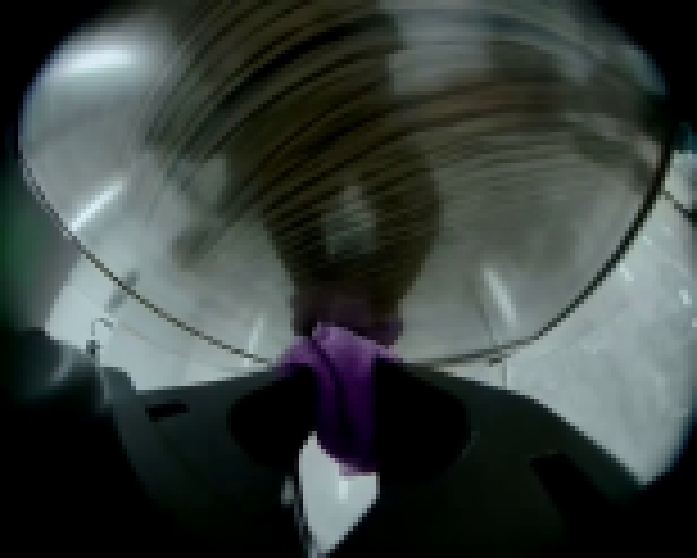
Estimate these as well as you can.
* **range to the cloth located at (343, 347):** 96 mm
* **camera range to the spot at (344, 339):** 97 mm
